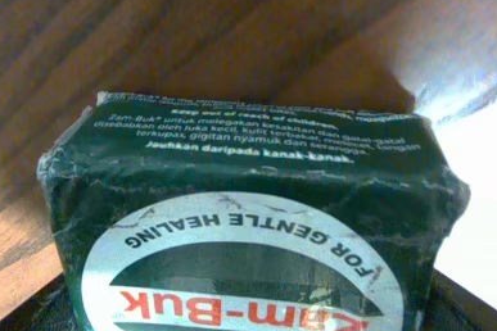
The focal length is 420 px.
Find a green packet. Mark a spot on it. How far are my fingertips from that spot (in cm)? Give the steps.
Where the fingertips would meet: at (231, 292), depth ≈ 9.5 cm
Green packet: at (252, 217), depth ≈ 6.4 cm
Forward = object depth - fingertip depth = 6.4 - 9.5 = -3.1 cm
Right of the fingertips ≈ 0.3 cm
Down from the fingertips ≈ -2.3 cm
Straight-line distance = √(forward² + right² + down²) = √((-3.1)² + 0.3² + (-2.3)²) = 3.9 cm
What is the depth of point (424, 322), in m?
0.074
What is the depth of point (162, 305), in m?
0.073
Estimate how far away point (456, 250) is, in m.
0.092
